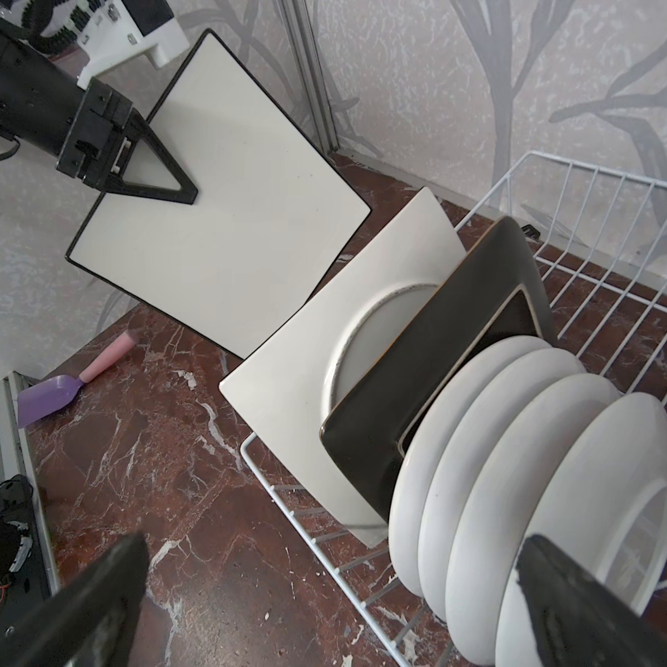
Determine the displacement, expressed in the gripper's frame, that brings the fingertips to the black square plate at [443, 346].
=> right 3.0 inches, down 1.0 inches and forward 5.8 inches
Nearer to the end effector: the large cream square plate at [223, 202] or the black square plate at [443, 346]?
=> the black square plate
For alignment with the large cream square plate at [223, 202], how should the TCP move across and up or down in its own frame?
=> left 3.8 inches and up 1.3 inches
